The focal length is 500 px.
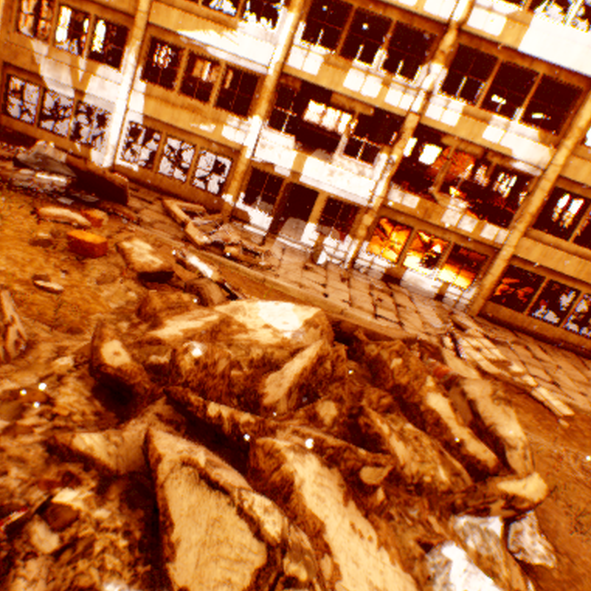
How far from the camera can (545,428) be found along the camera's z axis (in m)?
12.8

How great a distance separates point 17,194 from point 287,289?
7497 mm

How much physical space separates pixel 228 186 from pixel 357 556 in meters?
15.9

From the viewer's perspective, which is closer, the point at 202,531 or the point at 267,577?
the point at 267,577

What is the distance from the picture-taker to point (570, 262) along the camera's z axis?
1880cm

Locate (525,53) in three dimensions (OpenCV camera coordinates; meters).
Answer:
(7.21, -7.75, 16.55)

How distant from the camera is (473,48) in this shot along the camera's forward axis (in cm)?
1665

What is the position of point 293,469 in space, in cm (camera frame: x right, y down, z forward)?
(-4, 144, 419)

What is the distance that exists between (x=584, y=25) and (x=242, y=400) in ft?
82.7

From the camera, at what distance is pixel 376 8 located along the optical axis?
1637 centimetres

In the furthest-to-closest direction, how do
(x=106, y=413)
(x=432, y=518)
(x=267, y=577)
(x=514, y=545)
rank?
1. (x=514, y=545)
2. (x=432, y=518)
3. (x=106, y=413)
4. (x=267, y=577)

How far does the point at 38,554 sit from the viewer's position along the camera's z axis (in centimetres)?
347

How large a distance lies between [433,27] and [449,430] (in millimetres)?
14284

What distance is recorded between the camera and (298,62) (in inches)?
666

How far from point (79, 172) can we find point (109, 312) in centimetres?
724

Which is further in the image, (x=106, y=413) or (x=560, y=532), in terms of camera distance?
(x=560, y=532)

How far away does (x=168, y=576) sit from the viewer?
353 centimetres

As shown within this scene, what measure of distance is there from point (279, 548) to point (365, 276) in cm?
1622

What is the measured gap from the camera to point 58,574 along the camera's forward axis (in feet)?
11.4

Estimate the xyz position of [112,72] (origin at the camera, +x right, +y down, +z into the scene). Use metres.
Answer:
(-6.78, -8.22, 17.42)

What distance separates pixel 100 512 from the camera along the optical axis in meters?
3.81

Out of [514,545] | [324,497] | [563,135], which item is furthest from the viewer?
[563,135]
